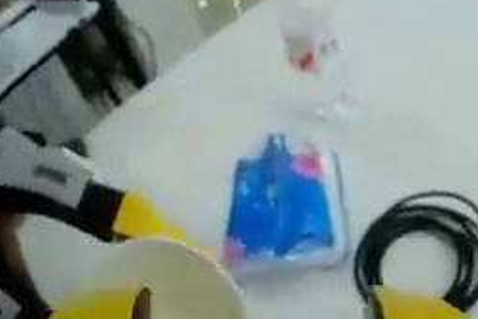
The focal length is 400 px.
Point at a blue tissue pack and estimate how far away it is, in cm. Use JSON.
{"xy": [287, 225], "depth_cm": 31.7}
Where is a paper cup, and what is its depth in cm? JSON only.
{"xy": [198, 316], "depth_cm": 13.3}
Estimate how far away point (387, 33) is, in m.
0.536
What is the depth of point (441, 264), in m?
0.270
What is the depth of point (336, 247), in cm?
30.5
